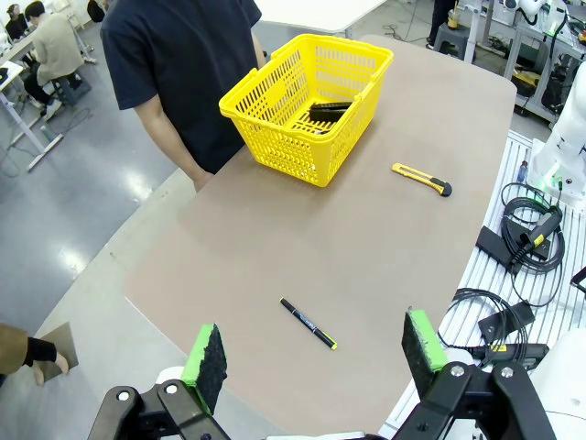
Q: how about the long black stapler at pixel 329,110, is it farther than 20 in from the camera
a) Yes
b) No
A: a)
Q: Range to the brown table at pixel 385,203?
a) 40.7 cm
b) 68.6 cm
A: b)
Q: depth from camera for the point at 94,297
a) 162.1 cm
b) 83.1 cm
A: a)
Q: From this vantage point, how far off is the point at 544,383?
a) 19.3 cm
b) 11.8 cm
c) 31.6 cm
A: c)
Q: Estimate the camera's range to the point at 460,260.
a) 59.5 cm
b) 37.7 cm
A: a)
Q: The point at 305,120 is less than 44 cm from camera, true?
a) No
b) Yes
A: a)
